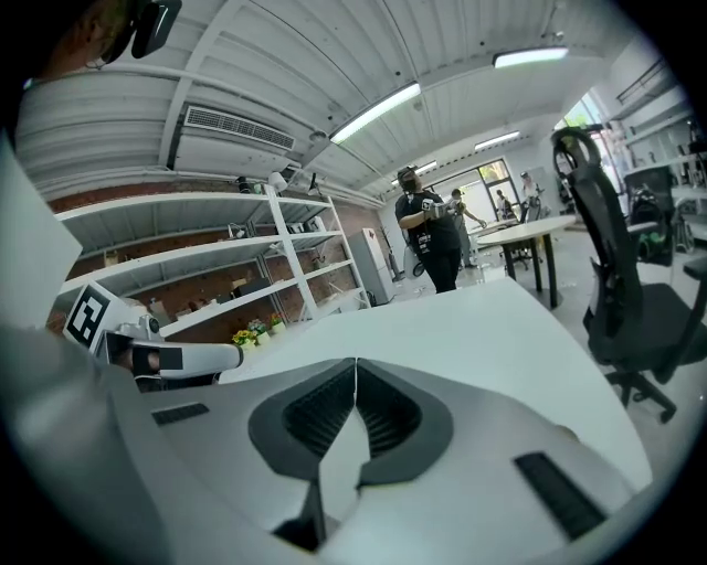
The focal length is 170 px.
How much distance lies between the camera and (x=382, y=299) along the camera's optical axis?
10.448 ft

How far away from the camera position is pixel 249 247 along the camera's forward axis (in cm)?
128.4

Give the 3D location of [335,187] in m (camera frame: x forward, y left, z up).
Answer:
(3.103, 0.414, 1.854)

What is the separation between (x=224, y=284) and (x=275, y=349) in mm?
987

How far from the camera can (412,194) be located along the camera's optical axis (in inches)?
54.66

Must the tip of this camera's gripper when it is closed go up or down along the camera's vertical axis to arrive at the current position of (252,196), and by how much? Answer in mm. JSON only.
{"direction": "up", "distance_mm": 806}

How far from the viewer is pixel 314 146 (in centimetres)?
216.9

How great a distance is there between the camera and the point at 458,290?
51.4 centimetres

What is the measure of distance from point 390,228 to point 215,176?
5093 millimetres

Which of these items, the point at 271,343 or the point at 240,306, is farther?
the point at 240,306

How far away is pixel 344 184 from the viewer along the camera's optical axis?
397.2 centimetres

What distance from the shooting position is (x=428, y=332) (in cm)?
36.7

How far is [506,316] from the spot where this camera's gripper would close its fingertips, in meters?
0.367

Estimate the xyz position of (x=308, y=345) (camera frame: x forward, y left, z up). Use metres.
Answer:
(0.543, 0.163, -0.233)

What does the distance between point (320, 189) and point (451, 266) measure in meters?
2.819

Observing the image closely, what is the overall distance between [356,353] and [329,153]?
329.8cm

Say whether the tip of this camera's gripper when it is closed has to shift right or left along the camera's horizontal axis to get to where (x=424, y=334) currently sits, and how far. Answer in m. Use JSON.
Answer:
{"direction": "right", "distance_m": 0.167}

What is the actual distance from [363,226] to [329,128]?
288.3 cm

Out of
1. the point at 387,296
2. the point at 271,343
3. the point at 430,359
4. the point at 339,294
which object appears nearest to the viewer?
the point at 430,359

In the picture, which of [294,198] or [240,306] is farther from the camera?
[294,198]

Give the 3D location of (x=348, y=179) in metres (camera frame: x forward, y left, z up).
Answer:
(3.748, 0.179, 2.453)

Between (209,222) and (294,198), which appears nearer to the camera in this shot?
(209,222)

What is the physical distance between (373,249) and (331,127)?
219.4 cm

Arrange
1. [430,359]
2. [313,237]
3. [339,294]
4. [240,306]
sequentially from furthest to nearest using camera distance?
[339,294] → [313,237] → [240,306] → [430,359]

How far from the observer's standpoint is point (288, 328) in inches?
60.75

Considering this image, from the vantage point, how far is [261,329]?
1.286 m

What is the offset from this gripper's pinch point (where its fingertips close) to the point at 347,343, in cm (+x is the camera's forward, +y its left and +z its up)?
(35.8, 1.7, -13.5)
